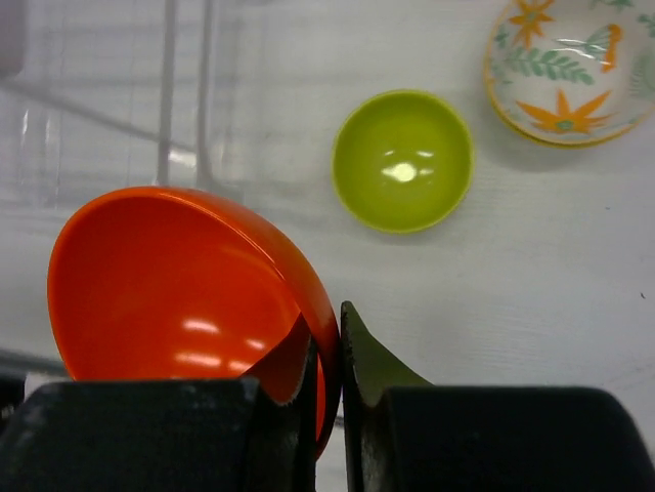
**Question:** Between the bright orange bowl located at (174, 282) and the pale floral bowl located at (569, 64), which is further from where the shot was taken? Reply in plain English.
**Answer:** I think the pale floral bowl.

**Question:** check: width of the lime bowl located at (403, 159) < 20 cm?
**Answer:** Yes.

